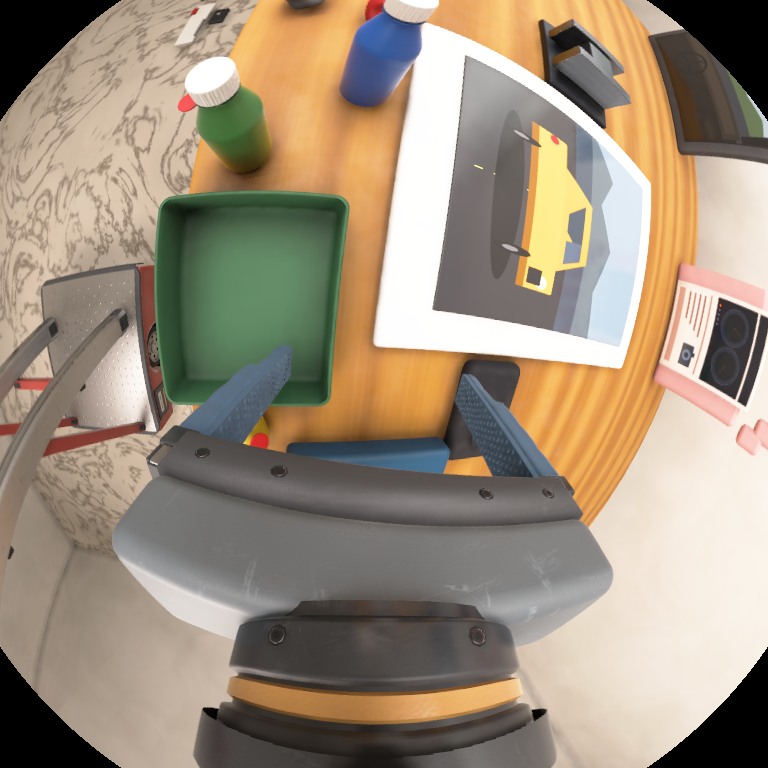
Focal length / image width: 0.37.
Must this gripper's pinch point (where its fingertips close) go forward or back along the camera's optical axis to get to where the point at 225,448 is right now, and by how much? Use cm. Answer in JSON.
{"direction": "back", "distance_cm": 13.7}

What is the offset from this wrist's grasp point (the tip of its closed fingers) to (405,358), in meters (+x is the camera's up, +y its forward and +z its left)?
(0.018, 0.069, -0.027)

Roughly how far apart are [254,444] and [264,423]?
3.2 centimetres

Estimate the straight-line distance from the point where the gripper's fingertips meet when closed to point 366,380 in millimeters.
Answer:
68

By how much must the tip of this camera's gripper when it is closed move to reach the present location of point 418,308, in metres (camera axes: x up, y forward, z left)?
(0.061, 0.038, -0.037)

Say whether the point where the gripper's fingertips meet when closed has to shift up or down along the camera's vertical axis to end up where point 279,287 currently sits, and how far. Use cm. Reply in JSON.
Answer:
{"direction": "up", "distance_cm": 7.4}

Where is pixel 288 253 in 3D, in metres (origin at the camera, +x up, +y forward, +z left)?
(0.107, 0.204, 0.078)

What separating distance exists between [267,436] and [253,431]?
14 mm

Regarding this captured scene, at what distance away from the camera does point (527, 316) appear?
0.917ft

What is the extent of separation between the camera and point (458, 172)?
19.7 cm

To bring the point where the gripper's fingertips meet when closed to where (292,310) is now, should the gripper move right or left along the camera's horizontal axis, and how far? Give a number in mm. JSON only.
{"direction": "left", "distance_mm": 72}

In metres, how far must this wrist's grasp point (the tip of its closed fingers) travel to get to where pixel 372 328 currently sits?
0.065

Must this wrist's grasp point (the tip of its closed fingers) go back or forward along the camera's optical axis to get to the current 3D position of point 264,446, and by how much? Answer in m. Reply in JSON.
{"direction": "forward", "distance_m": 0.022}

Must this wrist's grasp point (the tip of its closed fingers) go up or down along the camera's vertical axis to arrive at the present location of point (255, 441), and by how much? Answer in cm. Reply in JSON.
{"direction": "down", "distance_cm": 5.6}

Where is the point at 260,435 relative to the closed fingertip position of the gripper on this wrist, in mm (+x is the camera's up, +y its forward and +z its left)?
(-52, 16, 101)

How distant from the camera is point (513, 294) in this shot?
10.37 inches

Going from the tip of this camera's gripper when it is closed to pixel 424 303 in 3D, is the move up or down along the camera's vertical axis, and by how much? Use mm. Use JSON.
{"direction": "up", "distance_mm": 66}

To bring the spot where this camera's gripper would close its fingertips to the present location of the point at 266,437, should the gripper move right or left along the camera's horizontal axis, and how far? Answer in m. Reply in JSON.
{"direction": "left", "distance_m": 0.098}

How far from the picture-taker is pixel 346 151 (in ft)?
0.590

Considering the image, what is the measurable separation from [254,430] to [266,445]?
0.68 inches
